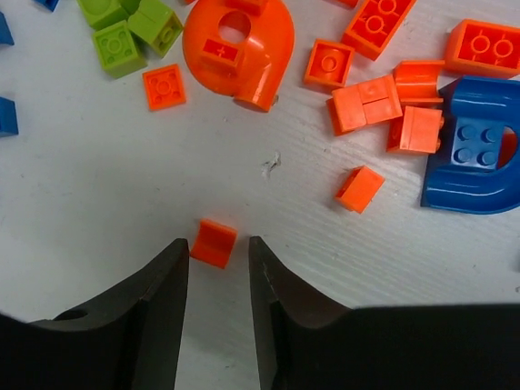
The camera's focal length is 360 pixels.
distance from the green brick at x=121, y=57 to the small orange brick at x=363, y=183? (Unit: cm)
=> Around 10.8 centimetres
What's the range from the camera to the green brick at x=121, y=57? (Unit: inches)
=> Around 5.8 inches
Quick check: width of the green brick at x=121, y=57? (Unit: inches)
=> Around 0.6 inches
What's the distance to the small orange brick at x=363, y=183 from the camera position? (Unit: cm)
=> Around 13.2 centimetres
